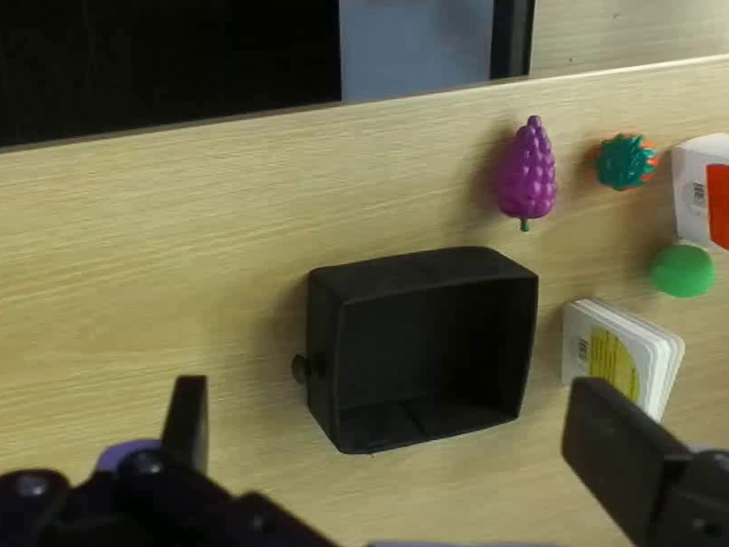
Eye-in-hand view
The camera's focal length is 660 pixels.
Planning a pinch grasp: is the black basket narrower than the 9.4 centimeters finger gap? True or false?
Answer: False.
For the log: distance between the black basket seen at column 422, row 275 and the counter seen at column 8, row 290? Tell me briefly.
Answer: About 30.6 centimeters.
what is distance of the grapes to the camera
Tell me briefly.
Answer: Around 50.2 centimeters.
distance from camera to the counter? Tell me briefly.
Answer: 47.3 centimeters, roughly.
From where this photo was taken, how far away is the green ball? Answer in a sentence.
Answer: It's roughly 59.0 centimeters from the lens.
